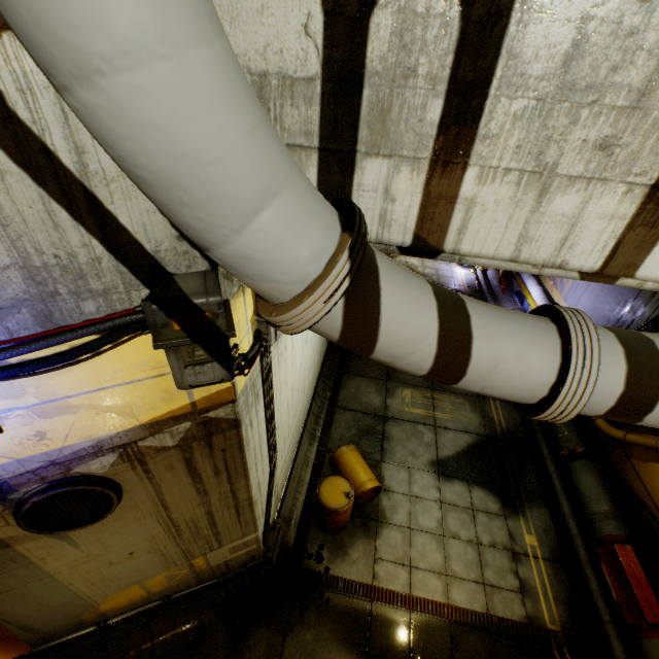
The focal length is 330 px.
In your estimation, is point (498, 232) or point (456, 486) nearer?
point (498, 232)

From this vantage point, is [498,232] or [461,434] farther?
[461,434]

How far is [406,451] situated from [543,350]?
26.7 feet

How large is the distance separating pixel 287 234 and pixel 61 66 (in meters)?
0.69

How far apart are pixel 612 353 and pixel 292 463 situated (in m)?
7.01

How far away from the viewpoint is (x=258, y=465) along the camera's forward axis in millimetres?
4695

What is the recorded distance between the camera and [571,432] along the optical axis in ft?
29.3

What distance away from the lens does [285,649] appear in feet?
19.1

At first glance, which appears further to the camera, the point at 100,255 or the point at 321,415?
the point at 321,415

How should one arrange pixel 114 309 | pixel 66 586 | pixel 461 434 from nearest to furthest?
1. pixel 114 309
2. pixel 66 586
3. pixel 461 434

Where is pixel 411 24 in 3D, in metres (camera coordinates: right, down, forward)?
(0.34, -1.29, 1.39)

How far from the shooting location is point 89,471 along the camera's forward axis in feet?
10.2

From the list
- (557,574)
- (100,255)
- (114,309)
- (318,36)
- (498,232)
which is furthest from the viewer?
(557,574)

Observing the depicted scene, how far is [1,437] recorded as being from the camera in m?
2.54

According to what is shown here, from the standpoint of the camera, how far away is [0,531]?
310 cm

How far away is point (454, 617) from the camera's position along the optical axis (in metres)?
6.29

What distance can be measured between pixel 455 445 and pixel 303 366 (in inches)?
210

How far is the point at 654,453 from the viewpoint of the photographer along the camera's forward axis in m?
7.58

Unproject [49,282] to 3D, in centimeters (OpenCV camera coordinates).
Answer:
(-175, -29, 206)

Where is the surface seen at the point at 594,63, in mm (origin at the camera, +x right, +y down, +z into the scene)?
(1091, -1095, 1355)

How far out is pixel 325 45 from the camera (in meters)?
1.48

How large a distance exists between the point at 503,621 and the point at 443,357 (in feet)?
25.2

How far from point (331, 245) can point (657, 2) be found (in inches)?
59.6
